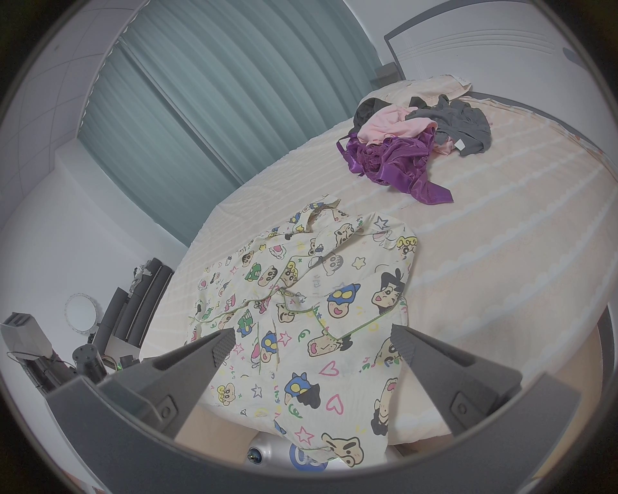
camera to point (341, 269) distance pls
approx. 27.1 centimetres
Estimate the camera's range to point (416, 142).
approx. 28.5 centimetres
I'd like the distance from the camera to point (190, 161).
approx. 142.5 centimetres
